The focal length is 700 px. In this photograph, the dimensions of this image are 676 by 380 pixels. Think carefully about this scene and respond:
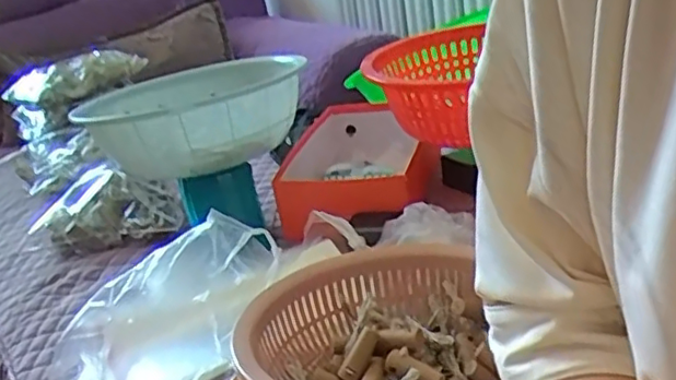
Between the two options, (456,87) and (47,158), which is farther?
(47,158)

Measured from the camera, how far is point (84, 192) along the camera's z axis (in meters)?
1.080

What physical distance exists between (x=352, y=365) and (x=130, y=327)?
0.805 feet

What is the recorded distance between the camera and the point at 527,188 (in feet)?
1.021

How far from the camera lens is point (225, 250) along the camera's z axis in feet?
2.298

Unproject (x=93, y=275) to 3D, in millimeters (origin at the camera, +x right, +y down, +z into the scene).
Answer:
(-347, 122, 990)

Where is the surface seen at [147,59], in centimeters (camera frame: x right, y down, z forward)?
(-42.2, -28.9, 154.3)

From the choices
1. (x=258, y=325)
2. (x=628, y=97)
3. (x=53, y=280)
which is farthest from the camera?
(x=53, y=280)

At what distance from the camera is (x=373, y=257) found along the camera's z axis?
2.424 feet

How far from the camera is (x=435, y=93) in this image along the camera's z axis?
0.872m

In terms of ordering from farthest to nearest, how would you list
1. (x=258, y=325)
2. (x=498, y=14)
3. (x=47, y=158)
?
(x=47, y=158) → (x=258, y=325) → (x=498, y=14)

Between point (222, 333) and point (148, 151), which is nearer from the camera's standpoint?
point (222, 333)

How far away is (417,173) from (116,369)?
44.9 cm

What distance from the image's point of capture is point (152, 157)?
2.834 feet

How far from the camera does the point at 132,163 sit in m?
0.894

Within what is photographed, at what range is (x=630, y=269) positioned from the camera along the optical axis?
261 millimetres

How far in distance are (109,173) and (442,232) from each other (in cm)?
59.5

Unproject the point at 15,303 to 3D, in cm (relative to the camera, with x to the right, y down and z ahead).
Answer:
(-46.1, 16.2, 99.8)

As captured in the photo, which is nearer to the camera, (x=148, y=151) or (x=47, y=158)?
(x=148, y=151)

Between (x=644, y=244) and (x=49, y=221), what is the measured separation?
3.164 ft

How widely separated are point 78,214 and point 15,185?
0.416 m

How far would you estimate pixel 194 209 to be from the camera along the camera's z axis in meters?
0.988

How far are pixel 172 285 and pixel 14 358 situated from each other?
31.1 centimetres
